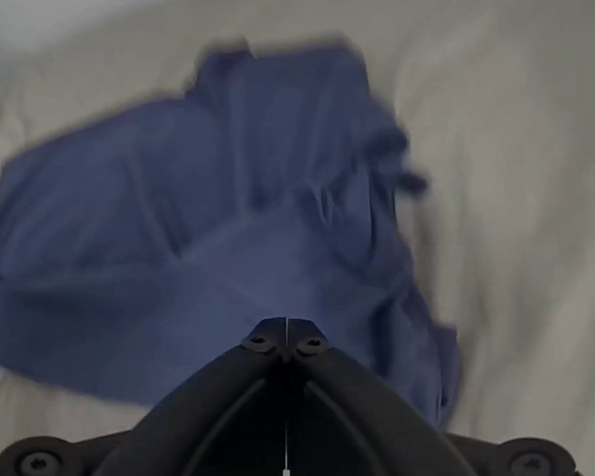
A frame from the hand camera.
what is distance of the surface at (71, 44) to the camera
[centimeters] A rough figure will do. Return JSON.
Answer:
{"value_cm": 81}
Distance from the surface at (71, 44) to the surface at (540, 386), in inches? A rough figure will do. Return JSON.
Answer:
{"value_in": 49}
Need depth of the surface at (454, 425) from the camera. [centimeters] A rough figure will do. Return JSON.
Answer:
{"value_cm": 19}
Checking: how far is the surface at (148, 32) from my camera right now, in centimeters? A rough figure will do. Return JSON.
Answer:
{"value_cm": 64}
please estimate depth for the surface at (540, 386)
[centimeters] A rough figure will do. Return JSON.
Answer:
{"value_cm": 18}
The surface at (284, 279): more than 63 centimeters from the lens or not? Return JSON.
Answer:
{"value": false}
